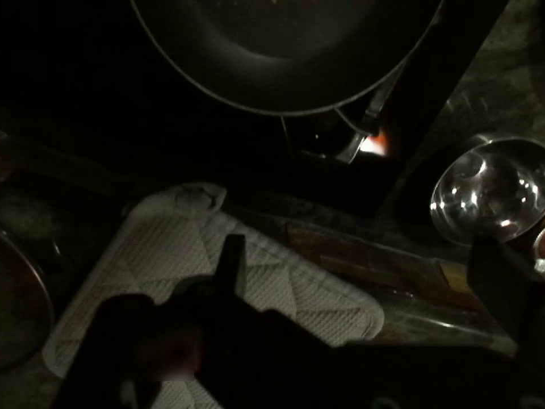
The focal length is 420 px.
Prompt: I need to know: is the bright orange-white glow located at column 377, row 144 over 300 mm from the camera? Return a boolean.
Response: True

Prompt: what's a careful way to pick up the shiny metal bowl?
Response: grip it gently by the rim and keep it level

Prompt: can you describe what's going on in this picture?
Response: it's a dim view looking down at a kitchen surface, with a dark pan on a black area at the top and a pale quilted pad below it. a shiny metal bowl sits on the right, and part of another round item shows at the left edge. the dark shapes along the bottom look like the gripper.

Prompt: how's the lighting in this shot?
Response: very dark, with a few bright reflections

